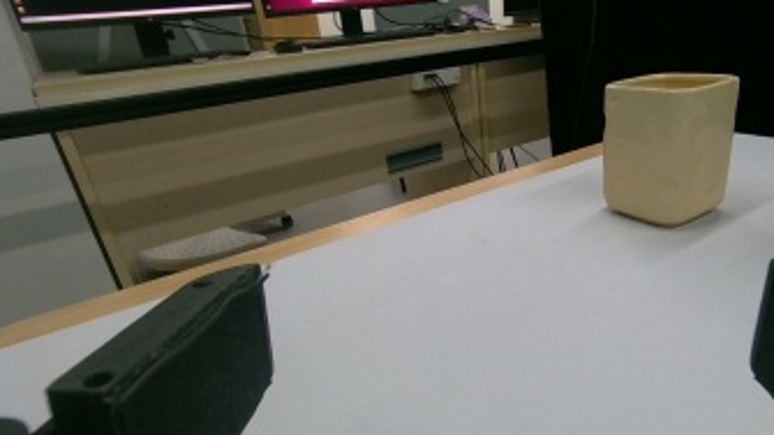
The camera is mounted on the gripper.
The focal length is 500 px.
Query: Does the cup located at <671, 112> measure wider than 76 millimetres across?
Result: yes
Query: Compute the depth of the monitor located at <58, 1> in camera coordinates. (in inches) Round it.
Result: approximately 53 inches
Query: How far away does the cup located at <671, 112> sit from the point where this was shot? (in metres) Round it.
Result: approximately 0.36 metres
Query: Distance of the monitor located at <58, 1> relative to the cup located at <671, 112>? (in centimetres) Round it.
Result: approximately 167 centimetres
